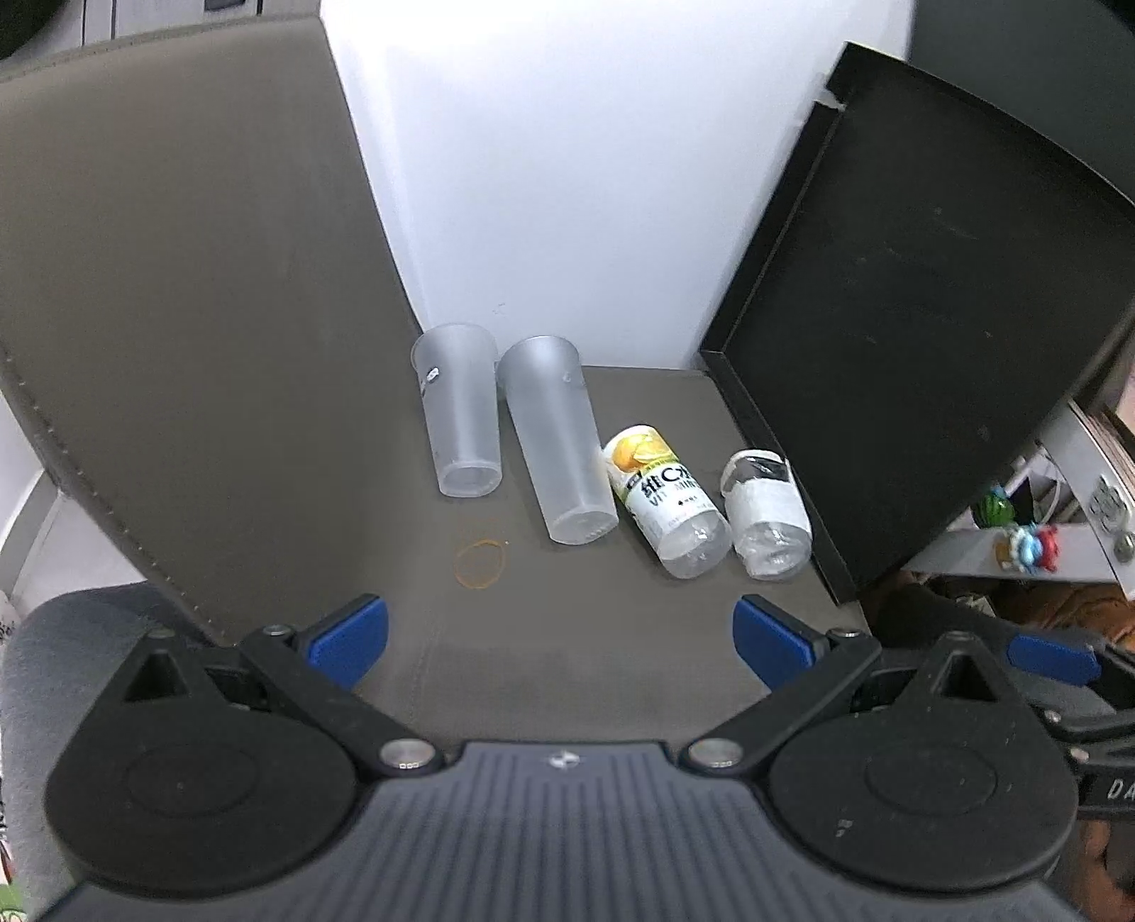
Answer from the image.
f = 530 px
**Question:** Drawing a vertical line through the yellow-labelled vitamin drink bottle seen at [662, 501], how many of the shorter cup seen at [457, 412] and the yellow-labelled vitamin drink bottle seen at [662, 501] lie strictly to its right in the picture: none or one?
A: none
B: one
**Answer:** A

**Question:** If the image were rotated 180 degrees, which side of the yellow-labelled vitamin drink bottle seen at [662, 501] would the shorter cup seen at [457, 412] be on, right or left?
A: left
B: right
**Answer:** B

